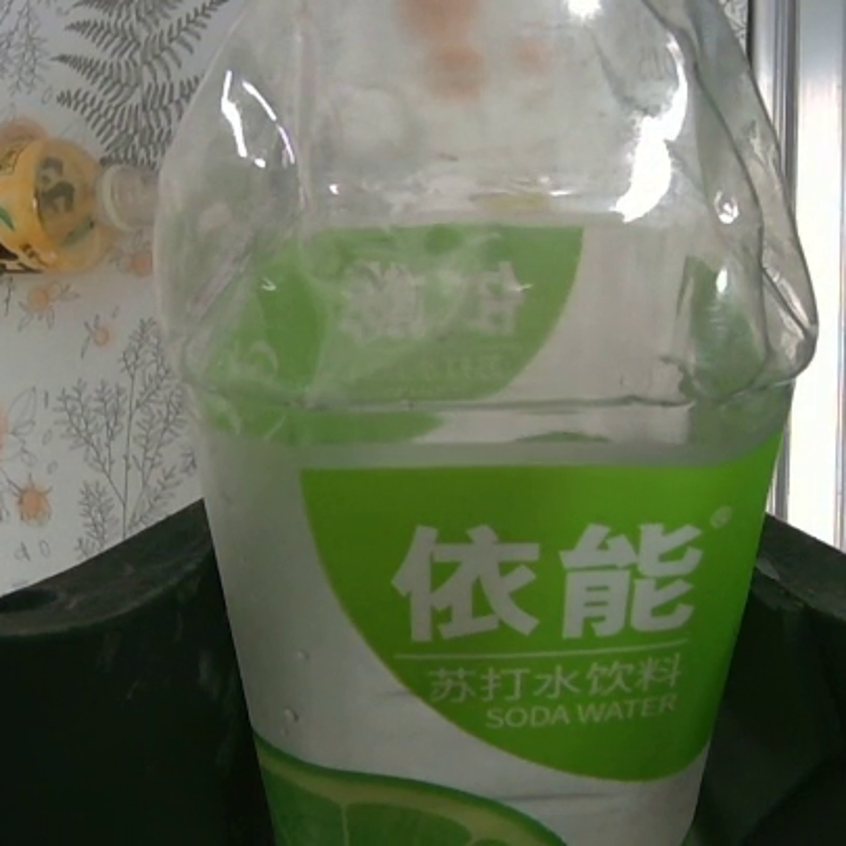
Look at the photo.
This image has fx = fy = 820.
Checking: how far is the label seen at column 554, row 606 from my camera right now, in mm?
~70 mm
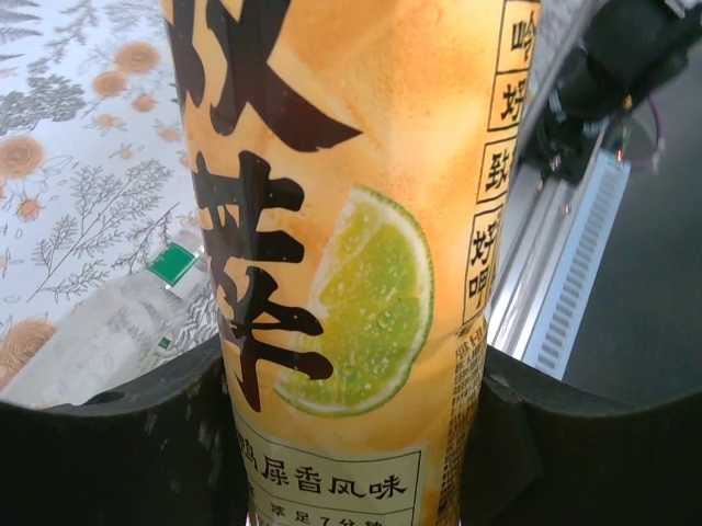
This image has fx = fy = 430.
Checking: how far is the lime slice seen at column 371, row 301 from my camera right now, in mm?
~62 mm
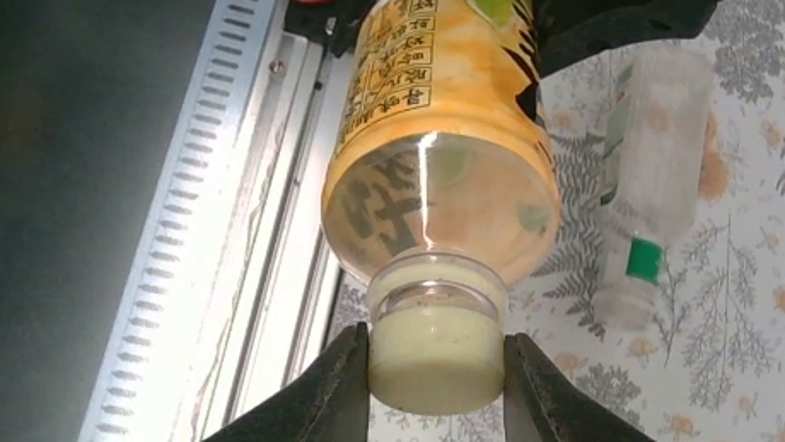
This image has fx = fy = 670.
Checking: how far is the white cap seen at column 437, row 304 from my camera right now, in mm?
~142 mm
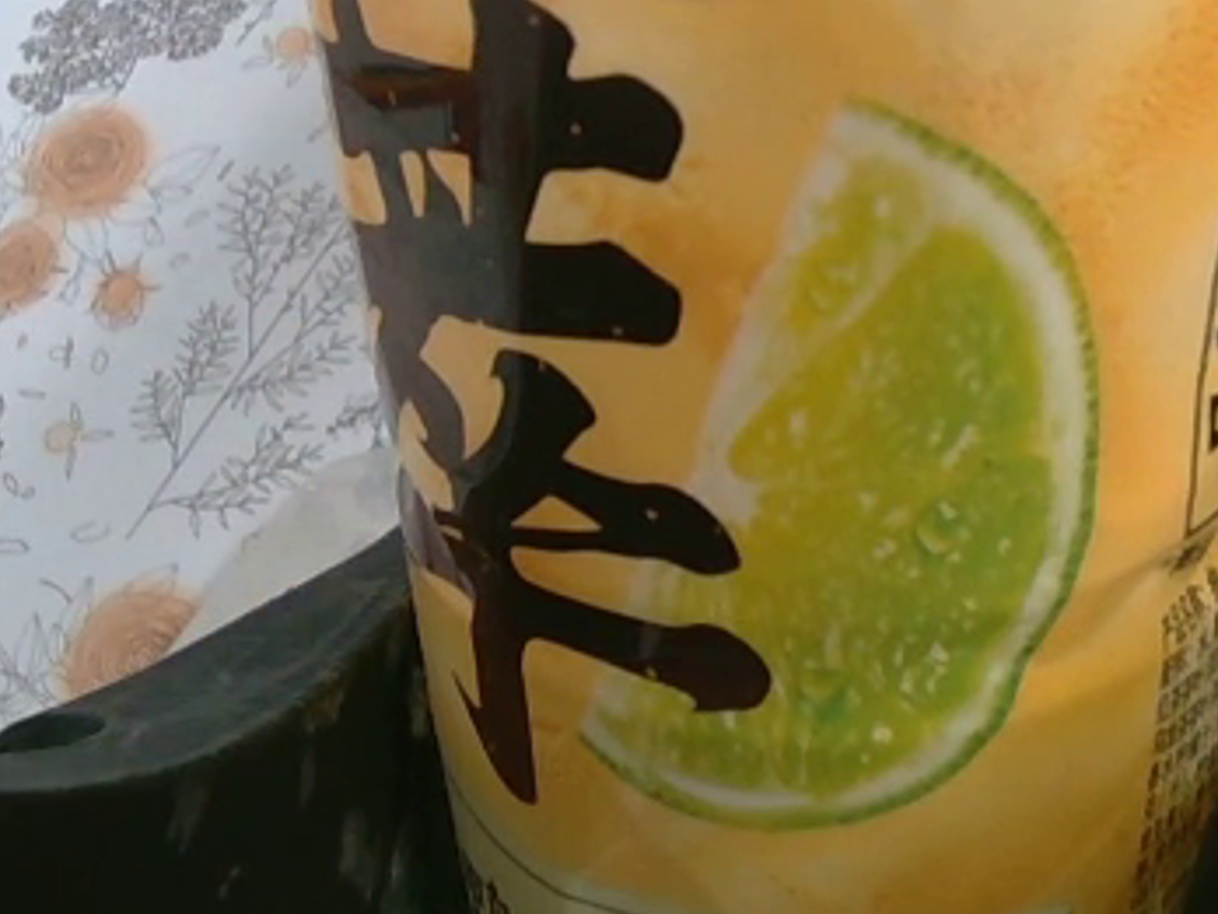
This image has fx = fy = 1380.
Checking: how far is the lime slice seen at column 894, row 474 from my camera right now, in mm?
~63 mm
